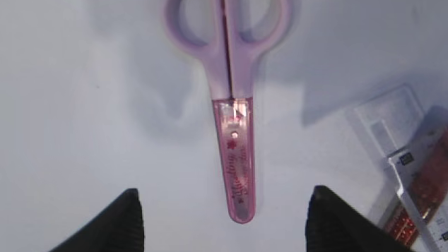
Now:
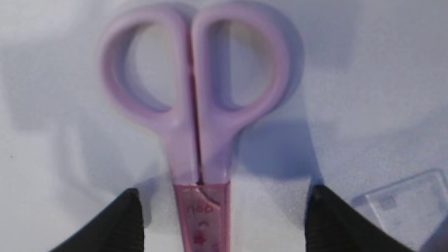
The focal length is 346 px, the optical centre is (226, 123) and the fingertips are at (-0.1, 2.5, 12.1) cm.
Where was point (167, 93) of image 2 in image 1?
[206, 33]
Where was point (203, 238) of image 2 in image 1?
[234, 143]
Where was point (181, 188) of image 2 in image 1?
[217, 102]
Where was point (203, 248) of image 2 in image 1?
[235, 152]
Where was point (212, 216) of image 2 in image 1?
[240, 125]
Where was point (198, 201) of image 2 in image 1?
[230, 113]
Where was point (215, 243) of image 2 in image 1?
[243, 148]
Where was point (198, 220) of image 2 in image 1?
[230, 129]
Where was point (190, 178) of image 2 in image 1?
[224, 94]
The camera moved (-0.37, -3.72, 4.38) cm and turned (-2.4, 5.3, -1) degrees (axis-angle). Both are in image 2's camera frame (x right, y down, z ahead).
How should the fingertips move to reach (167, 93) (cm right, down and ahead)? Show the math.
In image 1: (206, 33)
Lens distortion: small
Corrected for the turn = (206, 33) rotated by (2.4, -5.3, 1) degrees = (175, 16)
Disparity in y = 16 - 93 = -77 px
Pixels from centre = 16 - 123 = -107 px
Depth = (focal length * move down - pixels from centre * move ahead) / disparity = (346 * (-3.72) - (-107) * 4.38) / (-77) = (-1287.12 - (-468.66)) / (-77) = -818.46 / (-77) = 10.6 cm
Right of the camera = (x - centre x) * depth / focal length = (167 - 226) * 10.6 / 346 = -1.8 cm
Down from the camera = (y - centre y) * depth / focal length = (93 - 123) * 10.6 / 346 = -0.9 cm
From the fingertips = (right, down, depth) - fingertips = (-1.8, -0.9, 10.6) - (-0.1, 2.5, 12.1) = (-1.7, -3.4, -1.5) cm
Would the fingertips close on that exact spot? no
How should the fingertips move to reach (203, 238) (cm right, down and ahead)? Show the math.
In image 1: (234, 143)
Lens distortion: small
Corrected for the turn = (234, 143) rotated by (2.4, -5.3, 1) degrees = (202, 128)
Disparity in y = 128 - 238 = -110 px
Pixels from centre = 128 - 123 = 5 px
Depth = (focal length * move down - pixels from centre * move ahead) / disparity = (346 * (-3.72) - 5 * 4.38) / (-110) = (-1287.12 - 21.9) / (-110) = -1309.02 / (-110) = 11.9 cm
Right of the camera = (x - centre x) * depth / focal length = (203 - 226) * 11.9 / 346 = -0.8 cm
Down from the camera = (y - centre y) * depth / focal length = (238 - 123) * 11.9 / 346 = 4.0 cm
From the fingertips = (right, down, depth) - fingertips = (-0.8, 4.0, 11.9) - (-0.1, 2.5, 12.1) = (-0.7, 1.5, -0.2) cm
Would the fingertips close on that exact spot? maybe
